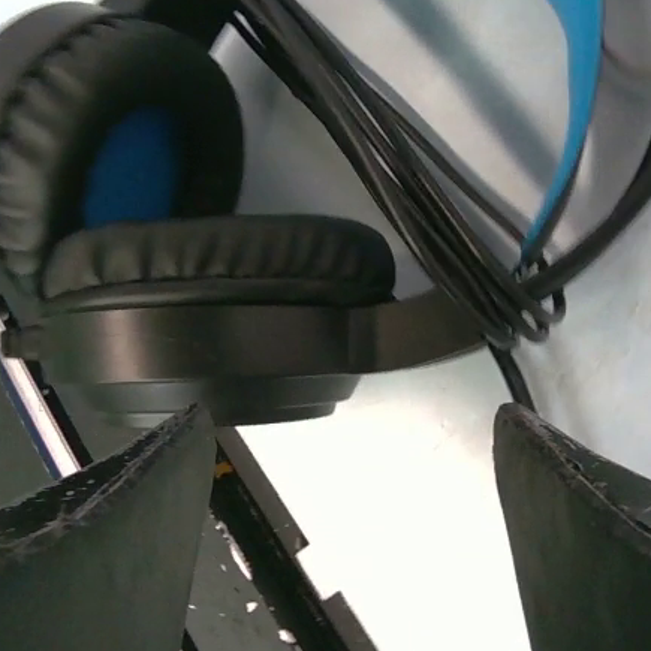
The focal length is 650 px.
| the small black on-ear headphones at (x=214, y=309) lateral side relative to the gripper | Left |
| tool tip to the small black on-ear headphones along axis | 23 mm |
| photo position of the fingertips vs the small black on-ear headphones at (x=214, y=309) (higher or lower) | Lower |
